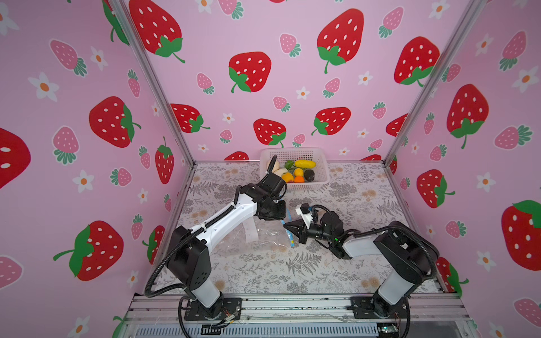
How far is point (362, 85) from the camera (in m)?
0.93
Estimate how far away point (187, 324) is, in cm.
72.9
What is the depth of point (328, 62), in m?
0.86
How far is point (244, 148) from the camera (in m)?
1.21
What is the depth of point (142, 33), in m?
0.77
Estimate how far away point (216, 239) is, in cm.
48.7
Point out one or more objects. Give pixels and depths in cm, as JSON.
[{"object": "yellow toy lemon", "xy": [298, 172], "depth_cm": 113.3}, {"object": "aluminium front rail frame", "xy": [440, 315], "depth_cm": 74.2}, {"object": "orange toy tangerine", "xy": [298, 178], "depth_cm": 111.0}, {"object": "yellow toy banana", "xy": [302, 164], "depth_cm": 116.8}]
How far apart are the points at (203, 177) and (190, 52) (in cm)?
60.7
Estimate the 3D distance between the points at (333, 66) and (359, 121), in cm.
33.4
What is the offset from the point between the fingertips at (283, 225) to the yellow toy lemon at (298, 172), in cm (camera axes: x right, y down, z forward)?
8.9, -22.7, 30.0
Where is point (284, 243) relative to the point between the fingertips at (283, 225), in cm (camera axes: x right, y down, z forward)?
0.2, 7.5, 0.7
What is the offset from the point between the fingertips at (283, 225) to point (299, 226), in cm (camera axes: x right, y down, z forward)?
5.9, -0.8, -5.3
